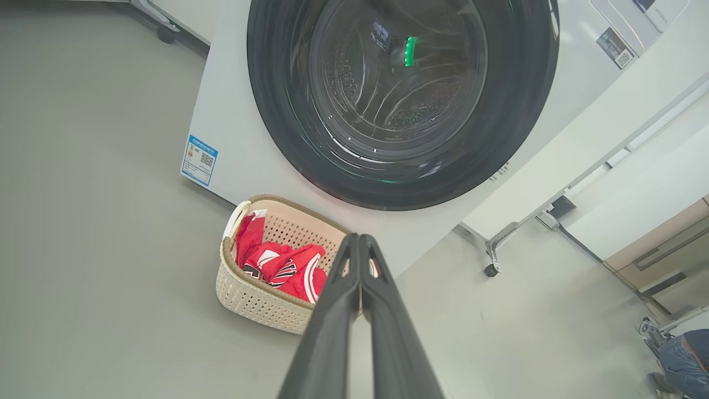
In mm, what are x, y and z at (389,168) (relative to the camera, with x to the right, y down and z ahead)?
(64, -83, 531)

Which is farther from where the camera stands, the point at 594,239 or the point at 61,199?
the point at 594,239

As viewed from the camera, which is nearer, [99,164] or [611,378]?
[99,164]

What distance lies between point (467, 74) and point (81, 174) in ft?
2.333

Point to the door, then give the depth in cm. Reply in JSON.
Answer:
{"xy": [399, 100], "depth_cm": 52.7}

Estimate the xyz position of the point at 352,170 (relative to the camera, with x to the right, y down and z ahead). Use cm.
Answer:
(-0.9, -8.0, 53.7)

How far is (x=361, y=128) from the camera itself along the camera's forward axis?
0.544 metres

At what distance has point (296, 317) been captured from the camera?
0.475 metres

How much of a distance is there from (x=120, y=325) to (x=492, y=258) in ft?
4.174

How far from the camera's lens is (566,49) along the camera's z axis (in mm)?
412

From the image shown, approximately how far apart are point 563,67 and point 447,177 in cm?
24.6

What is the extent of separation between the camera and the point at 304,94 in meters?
0.505

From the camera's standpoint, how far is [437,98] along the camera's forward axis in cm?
50.3

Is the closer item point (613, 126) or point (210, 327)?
point (210, 327)

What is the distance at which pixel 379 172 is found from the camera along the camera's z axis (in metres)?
0.533

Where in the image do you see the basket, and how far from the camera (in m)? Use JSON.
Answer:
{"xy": [255, 300], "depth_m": 0.448}

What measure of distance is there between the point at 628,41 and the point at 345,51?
0.451 meters

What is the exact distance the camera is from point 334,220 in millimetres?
637

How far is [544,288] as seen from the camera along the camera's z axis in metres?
1.499
